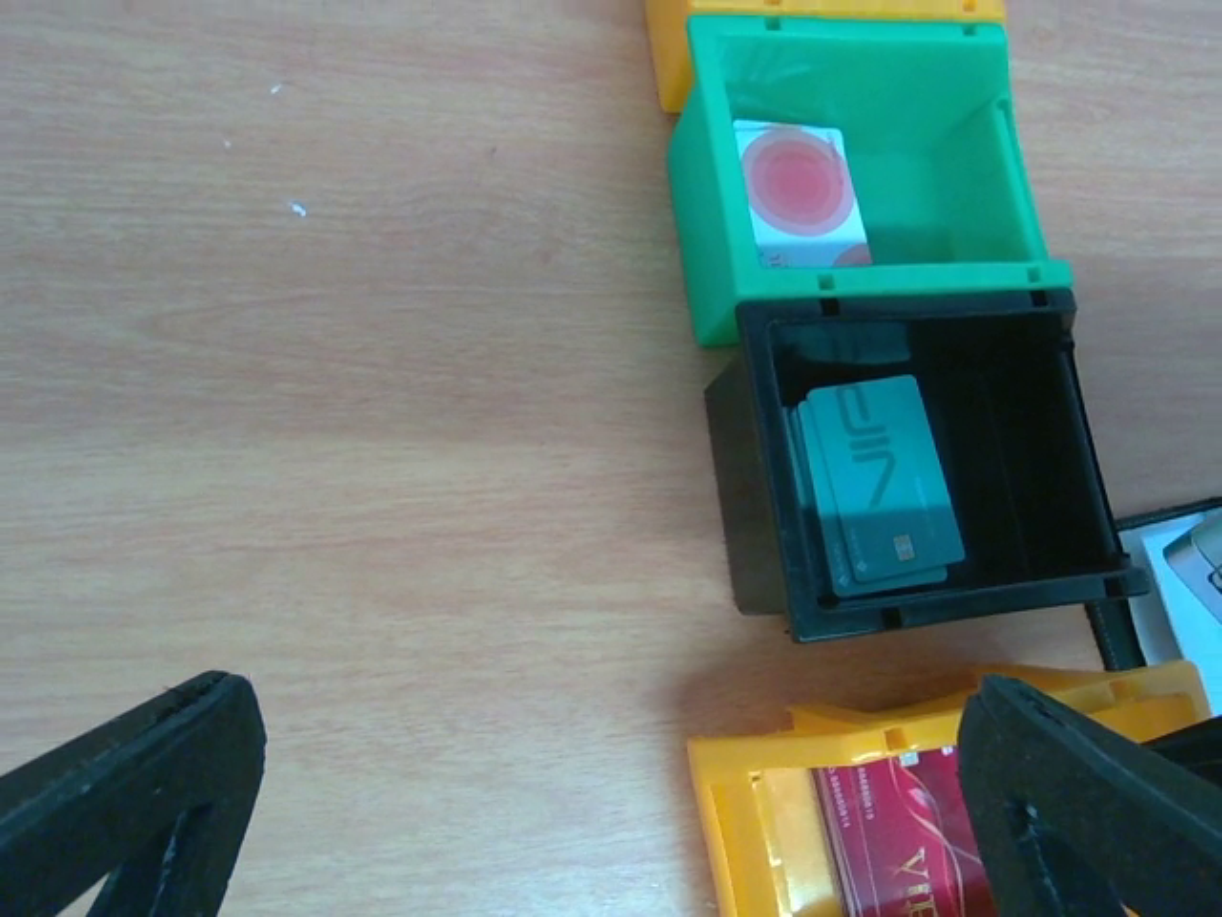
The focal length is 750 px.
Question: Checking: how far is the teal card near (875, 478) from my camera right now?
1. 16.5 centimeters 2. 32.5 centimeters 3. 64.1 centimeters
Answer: 2.

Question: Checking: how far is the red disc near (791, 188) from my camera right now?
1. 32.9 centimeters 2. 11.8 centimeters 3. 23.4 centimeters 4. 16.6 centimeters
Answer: 1.

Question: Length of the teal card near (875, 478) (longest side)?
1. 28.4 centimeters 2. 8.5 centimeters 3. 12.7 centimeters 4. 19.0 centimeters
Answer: 2.

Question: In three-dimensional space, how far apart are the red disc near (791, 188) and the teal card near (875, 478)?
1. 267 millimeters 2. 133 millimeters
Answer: 2.

